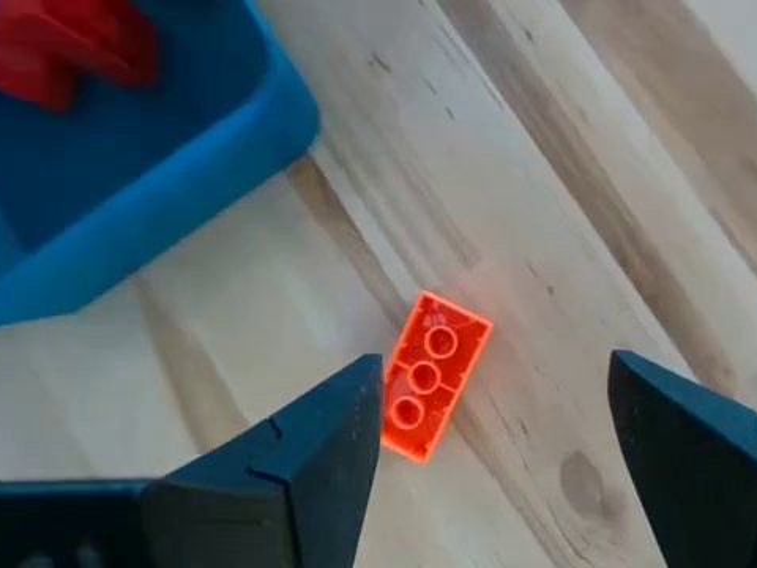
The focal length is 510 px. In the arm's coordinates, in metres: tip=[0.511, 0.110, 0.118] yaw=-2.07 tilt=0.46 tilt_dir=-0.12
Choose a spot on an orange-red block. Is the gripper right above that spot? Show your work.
Orange-red block: pixel (431, 374)
Spot straight below the gripper: (527, 343)
Gap right in the picture ≈ -0.038 m
Gap up in the picture ≈ -0.012 m
Picture right, in the arm's axes = (cos(yaw), sin(yaw)) = (cos(-2.07), sin(-2.07)) = (-0.479, -0.878)
Picture up, in the arm's axes = (-sin(yaw), cos(yaw)) = (0.878, -0.479)
Move = gap right × picture right + gap up × picture up = -0.038 × (-0.479, -0.878) + (-0.012) × (0.878, -0.479) = (0.008, 0.039) m
Goal = tip + move = (0.511, 0.110) + (0.008, 0.039) = (0.519, 0.149) m
Distance to move = √(0.008² + 0.039²) = 0.040 m
Lined up (within 0.02 m)? 0.040 ≥ 0.02, so no
